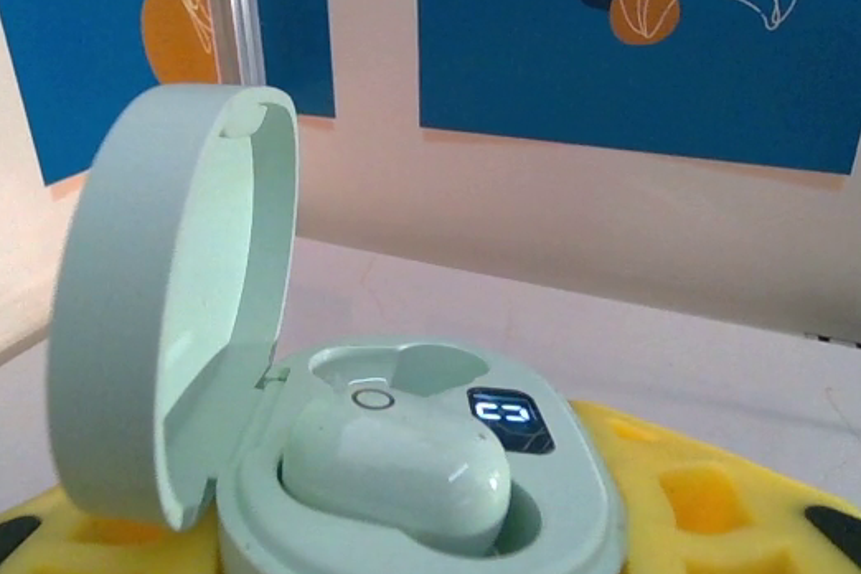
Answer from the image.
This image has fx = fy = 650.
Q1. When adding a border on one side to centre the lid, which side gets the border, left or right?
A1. Left.

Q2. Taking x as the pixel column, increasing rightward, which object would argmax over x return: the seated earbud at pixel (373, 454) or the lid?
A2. The seated earbud.

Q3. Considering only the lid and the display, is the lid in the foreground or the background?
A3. The foreground.

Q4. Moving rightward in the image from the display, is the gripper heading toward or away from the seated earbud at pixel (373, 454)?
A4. Away from.

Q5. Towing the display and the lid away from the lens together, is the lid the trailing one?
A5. Yes.

